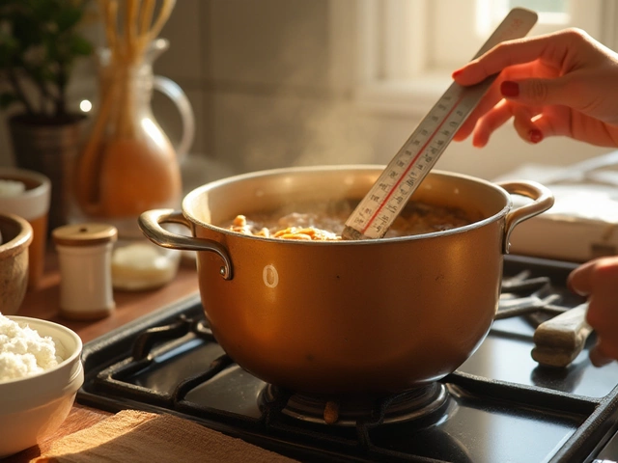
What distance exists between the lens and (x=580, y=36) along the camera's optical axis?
2.74ft

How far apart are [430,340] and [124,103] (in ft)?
2.34

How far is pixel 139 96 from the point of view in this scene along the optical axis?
4.12 feet

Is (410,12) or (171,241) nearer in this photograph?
(171,241)

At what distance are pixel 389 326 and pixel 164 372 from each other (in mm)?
302

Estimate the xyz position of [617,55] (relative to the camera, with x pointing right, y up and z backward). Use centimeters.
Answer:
(30, 17, -86)

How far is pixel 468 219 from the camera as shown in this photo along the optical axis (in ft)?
2.84

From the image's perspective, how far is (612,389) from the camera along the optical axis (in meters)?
0.78

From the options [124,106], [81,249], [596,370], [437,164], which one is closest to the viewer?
[596,370]

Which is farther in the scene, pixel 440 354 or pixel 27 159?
pixel 27 159

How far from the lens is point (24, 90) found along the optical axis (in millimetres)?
1603

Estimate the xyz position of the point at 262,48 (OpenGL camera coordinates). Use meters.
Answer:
(-0.09, 0.34, -1.65)

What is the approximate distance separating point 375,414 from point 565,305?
0.39 meters

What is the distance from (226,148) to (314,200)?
34.3 inches

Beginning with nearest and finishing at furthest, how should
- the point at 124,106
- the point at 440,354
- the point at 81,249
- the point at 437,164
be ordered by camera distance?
the point at 440,354
the point at 81,249
the point at 124,106
the point at 437,164

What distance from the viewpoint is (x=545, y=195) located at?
31.1 inches

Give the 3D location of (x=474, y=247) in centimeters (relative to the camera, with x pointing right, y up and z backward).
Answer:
(13, -1, -69)

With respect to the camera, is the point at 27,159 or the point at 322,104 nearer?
the point at 27,159

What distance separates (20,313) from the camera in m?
1.04

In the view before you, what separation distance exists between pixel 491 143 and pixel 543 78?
666 mm

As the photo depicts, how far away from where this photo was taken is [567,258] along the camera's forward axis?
1.15 m

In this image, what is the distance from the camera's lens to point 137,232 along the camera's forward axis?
47.5 inches

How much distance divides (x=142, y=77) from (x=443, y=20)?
0.65m
